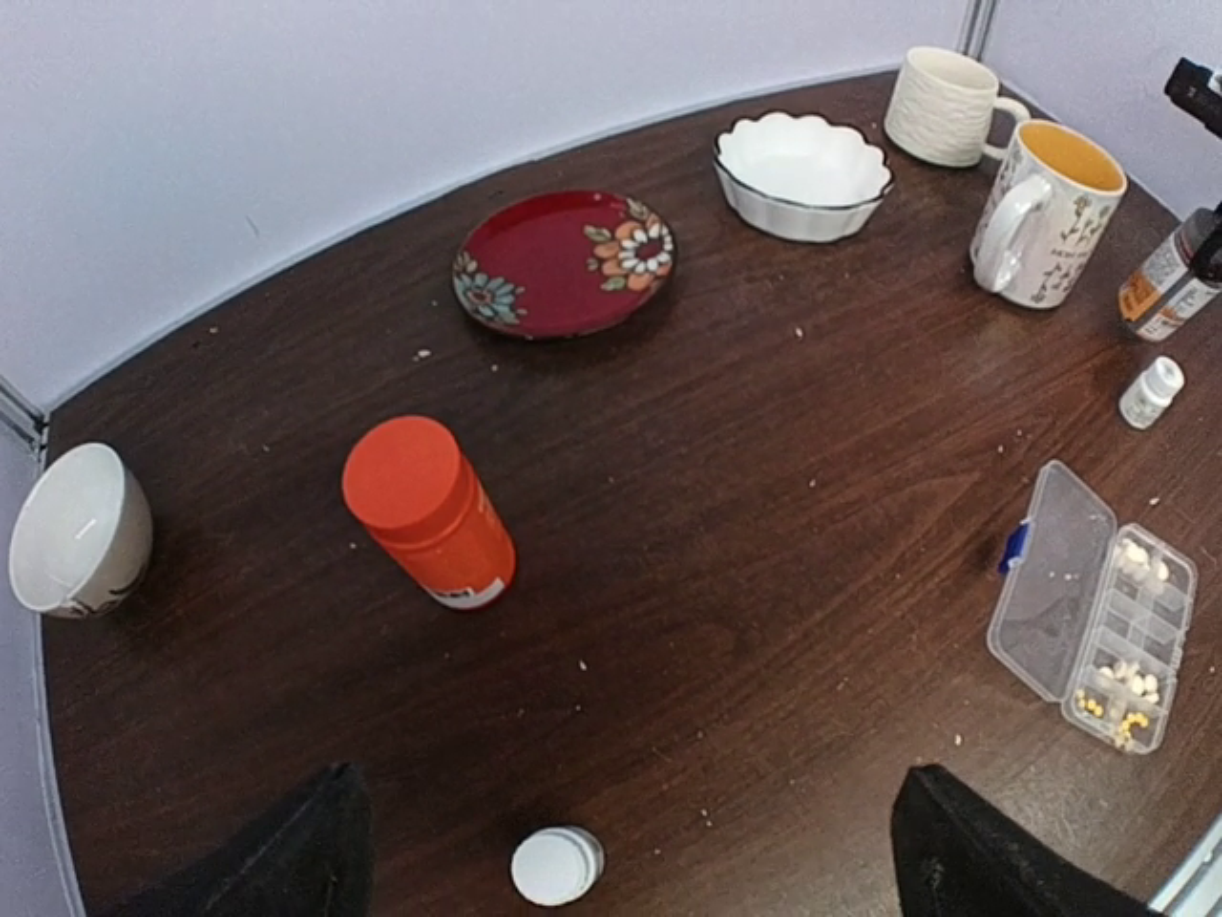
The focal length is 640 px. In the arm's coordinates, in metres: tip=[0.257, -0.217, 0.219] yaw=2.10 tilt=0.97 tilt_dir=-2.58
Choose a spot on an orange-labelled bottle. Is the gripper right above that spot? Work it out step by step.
Orange-labelled bottle: at (413, 491)
Spot straight below the gripper: (654, 822)
Error right in the image ≈ -0.091 m
Error up in the image ≈ 0.117 m
Image right, in the arm's axes = (cos(yaw), sin(yaw)) = (cos(2.10), sin(2.10)) = (-0.505, 0.863)
Image up, in the arm's axes = (-sin(yaw), cos(yaw)) = (-0.863, -0.505)
Move = error right × image right + error up × image up = -0.091 × (-0.505, 0.863) + 0.117 × (-0.863, -0.505) = (-0.055, -0.138) m
Target = tip + move = (0.257, -0.217) + (-0.055, -0.138) = (0.202, -0.355) m
Distance to move = √((-0.055)² + (-0.138)²) = 0.149 m
Lined up (within 0.02 m)? 0.149 ≥ 0.02, so no
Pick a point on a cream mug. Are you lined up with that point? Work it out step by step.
Cream mug: at (1058, 190)
Spot straight below the gripper: (654, 822)
Error right in the image ≈ 0.267 m
Error up in the image ≈ 0.321 m
Image right, in the arm's axes = (cos(yaw), sin(yaw)) = (cos(2.10), sin(2.10)) = (-0.505, 0.863)
Image up, in the arm's axes = (-sin(yaw), cos(yaw)) = (-0.863, -0.505)
Move = error right × image right + error up × image up = 0.267 × (-0.505, 0.863) + 0.321 × (-0.863, -0.505) = (-0.412, 0.068) m
Target = tip + move = (0.257, -0.217) + (-0.412, 0.068) = (-0.155, -0.149) m
Distance to move = √((-0.412)² + 0.068²) = 0.418 m
Lined up (within 0.02 m)? 0.418 ≥ 0.02, so no
